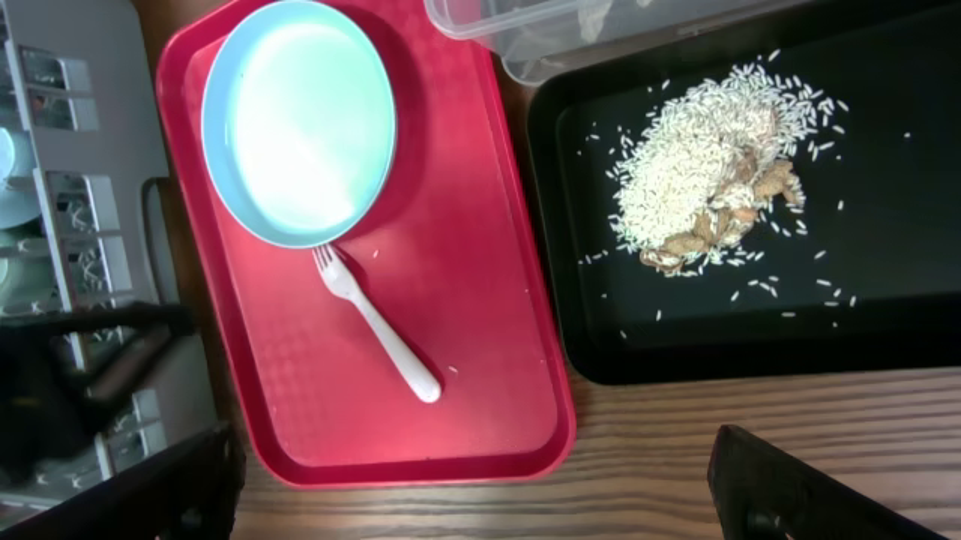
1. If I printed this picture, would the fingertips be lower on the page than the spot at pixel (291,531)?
no
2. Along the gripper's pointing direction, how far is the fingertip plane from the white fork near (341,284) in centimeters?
28 centimeters
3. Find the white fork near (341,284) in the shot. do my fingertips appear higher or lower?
lower
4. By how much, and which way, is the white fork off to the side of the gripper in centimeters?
11 centimeters left
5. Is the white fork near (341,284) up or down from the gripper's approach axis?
down
